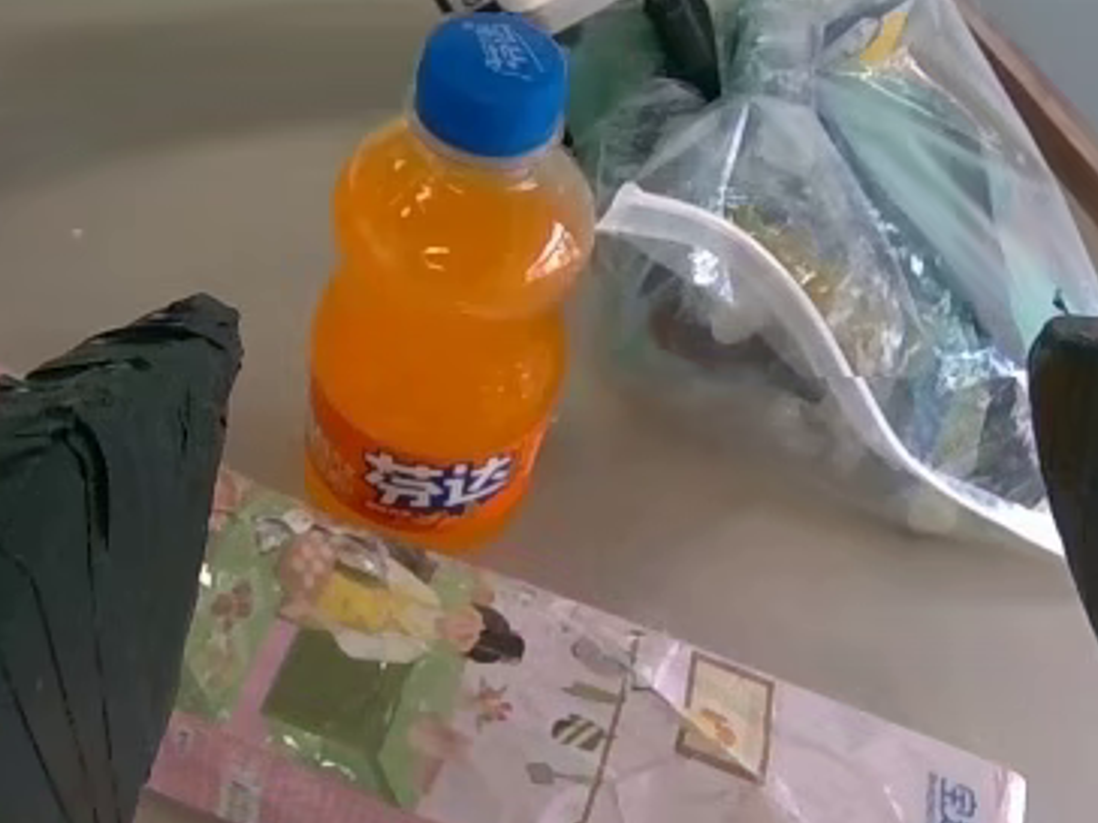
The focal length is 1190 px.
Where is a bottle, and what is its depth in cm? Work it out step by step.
Location: (466, 215)
Edges: (340, 253), (561, 300)
Size in pixels = √((561 − 340)² + (300 − 253)²) = 226 px
Physical size ≈ 4.8 cm
Depth = focal length × physical size / size in pixels = 1190 × 4.8 / 226 = 25.3 cm
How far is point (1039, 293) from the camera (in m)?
0.344
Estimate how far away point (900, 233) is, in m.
0.337
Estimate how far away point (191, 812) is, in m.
0.259
